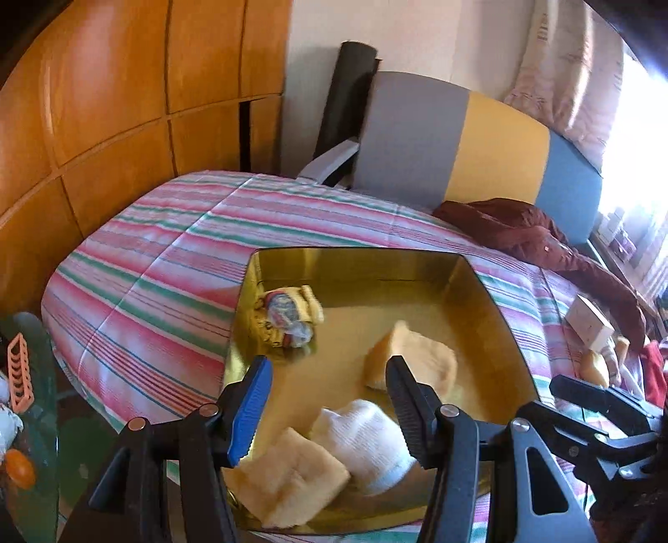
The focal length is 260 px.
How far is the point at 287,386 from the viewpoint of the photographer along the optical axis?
0.226 meters

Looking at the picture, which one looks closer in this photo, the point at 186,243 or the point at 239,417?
the point at 239,417

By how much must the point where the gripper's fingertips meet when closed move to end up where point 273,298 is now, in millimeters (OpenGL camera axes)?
(-48, 30, -92)

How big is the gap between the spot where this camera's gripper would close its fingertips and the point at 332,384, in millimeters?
114

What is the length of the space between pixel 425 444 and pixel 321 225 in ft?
1.254

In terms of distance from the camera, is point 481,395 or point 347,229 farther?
point 347,229

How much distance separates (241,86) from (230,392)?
1134 millimetres

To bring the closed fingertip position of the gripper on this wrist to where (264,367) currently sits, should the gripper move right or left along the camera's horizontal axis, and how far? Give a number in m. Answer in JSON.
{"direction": "left", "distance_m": 0.029}

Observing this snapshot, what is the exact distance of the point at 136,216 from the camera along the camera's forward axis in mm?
410

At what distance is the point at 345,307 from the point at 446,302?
139 mm

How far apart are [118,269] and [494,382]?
0.541 meters

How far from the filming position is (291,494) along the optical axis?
106 mm

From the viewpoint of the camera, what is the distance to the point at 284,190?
495 mm

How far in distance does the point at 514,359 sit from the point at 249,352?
27.2 centimetres

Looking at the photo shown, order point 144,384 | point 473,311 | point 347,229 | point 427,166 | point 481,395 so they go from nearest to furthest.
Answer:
point 144,384, point 481,395, point 473,311, point 347,229, point 427,166

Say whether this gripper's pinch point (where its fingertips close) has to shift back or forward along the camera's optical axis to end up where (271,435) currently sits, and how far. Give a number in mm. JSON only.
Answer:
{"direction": "forward", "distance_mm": 62}

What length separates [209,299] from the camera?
0.944ft

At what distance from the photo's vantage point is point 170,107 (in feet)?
1.685

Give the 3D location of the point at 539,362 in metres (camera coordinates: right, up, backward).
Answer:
(0.290, -0.096, -0.255)

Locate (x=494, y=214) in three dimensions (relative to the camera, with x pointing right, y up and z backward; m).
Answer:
(0.388, 0.181, -0.491)

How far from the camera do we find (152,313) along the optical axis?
26.0cm

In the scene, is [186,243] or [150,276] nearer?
[150,276]

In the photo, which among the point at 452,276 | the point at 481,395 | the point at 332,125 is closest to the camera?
the point at 481,395

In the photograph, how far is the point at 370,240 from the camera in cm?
39.4

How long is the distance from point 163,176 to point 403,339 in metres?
0.820

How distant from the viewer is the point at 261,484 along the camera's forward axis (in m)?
0.110

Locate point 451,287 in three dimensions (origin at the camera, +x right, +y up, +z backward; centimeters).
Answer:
(17.2, 0.6, -33.2)
